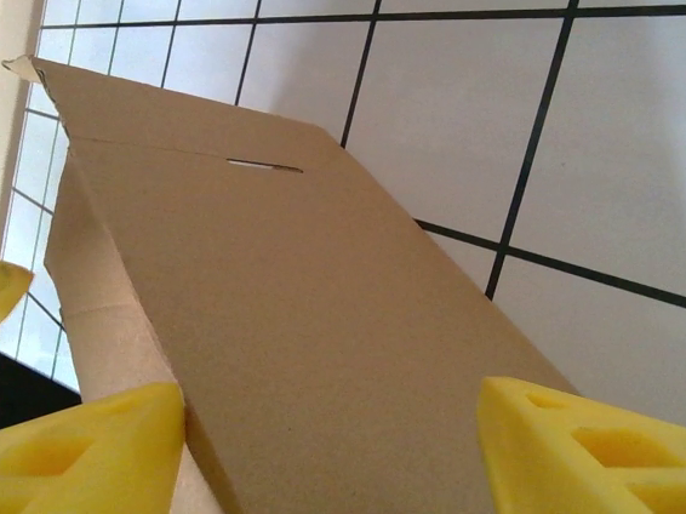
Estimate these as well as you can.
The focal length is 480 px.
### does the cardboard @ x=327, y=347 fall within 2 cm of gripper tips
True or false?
False

